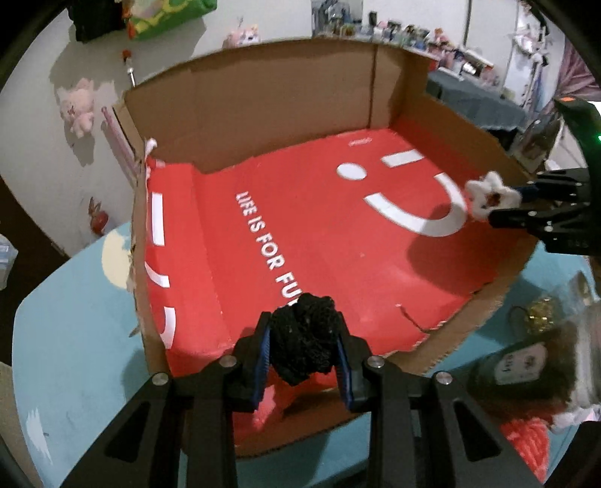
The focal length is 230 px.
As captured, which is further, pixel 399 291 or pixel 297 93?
pixel 297 93

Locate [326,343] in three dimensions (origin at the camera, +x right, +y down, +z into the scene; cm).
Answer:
(1.1, 3.5, 9.3)

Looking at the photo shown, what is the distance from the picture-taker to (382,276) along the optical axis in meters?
0.168

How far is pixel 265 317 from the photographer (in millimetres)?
109

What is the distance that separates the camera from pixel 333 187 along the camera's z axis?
22.0 cm

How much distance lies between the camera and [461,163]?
0.733ft

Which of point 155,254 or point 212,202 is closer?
point 155,254

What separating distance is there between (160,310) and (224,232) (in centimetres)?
9.6

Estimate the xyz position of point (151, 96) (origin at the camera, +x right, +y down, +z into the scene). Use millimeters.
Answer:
(-135, -149, 135)

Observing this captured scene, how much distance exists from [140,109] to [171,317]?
18.8 centimetres

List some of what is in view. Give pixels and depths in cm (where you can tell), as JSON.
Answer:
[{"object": "white clip", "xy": [488, 195], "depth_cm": 15.5}, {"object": "red mesh puff", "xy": [526, 447]}, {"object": "dark-filled glass jar", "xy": [526, 368]}, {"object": "black mesh puff", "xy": [305, 338]}, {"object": "red floor", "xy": [301, 210], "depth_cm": 20.4}, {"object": "teal rug-covered table", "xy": [75, 338]}]

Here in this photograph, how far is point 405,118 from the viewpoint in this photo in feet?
0.903

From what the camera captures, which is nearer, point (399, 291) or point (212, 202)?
point (399, 291)

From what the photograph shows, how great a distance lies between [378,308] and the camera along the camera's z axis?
15.5 cm

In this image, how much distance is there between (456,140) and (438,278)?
198 mm

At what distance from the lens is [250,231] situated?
194mm

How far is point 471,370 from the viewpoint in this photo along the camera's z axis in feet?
0.418

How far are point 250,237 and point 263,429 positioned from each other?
146 mm
